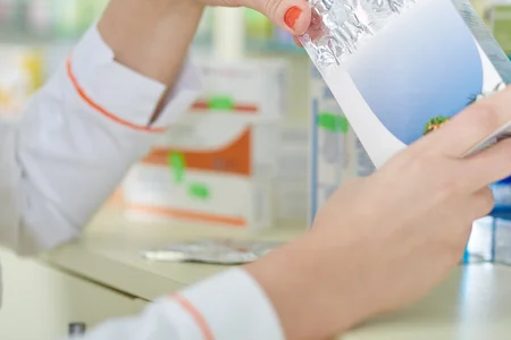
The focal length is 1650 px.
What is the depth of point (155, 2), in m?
1.240
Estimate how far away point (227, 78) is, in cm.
142.1
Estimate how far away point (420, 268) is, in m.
0.939
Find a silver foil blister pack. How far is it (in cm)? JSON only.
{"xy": [211, 252], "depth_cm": 122.1}
